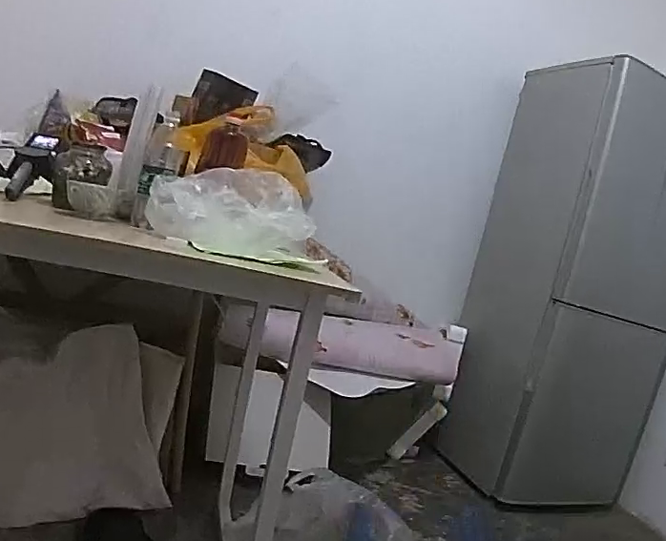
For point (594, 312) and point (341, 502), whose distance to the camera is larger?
point (594, 312)
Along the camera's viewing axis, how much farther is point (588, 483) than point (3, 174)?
0.77 meters
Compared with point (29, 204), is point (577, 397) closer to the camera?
no
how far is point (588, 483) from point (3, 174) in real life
2.15 meters
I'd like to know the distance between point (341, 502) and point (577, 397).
1.01 meters
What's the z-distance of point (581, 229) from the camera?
1.77 meters
